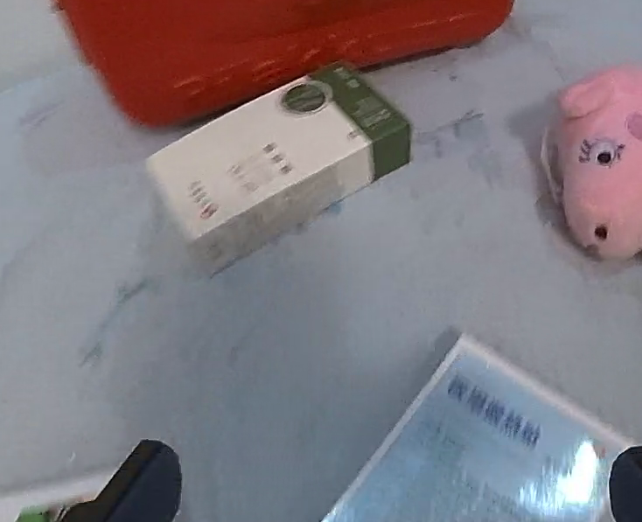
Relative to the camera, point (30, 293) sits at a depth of 29.3cm.
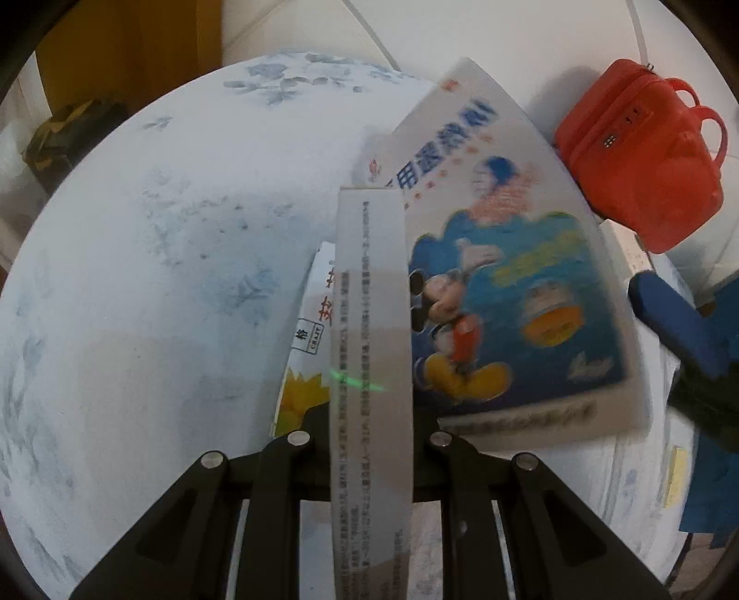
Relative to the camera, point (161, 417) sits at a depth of 10.4cm.
